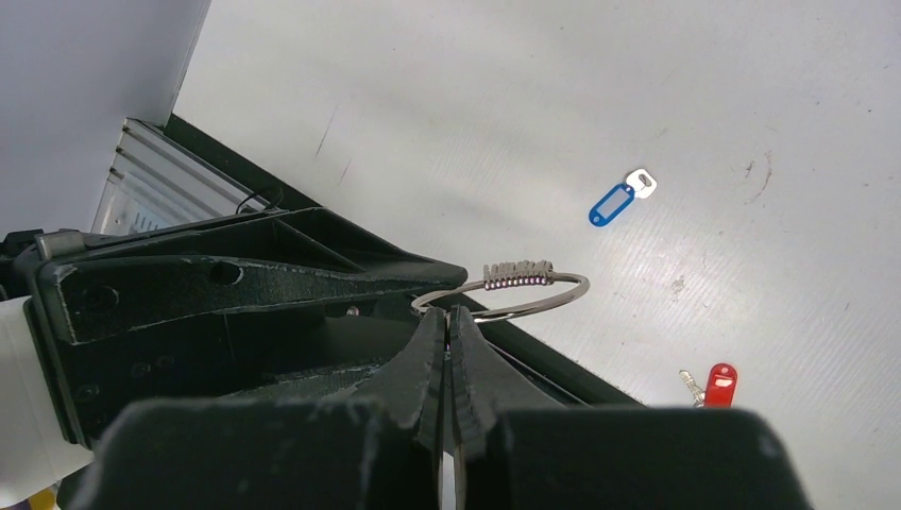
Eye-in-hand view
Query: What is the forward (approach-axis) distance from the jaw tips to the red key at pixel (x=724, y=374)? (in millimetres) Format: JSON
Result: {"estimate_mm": 103}
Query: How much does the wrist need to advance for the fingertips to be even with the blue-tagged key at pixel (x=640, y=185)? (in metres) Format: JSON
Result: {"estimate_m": 0.239}
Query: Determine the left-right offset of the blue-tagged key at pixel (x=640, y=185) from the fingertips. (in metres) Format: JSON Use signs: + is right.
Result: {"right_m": 0.175}
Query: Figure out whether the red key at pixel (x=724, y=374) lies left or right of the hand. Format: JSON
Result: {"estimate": "right"}
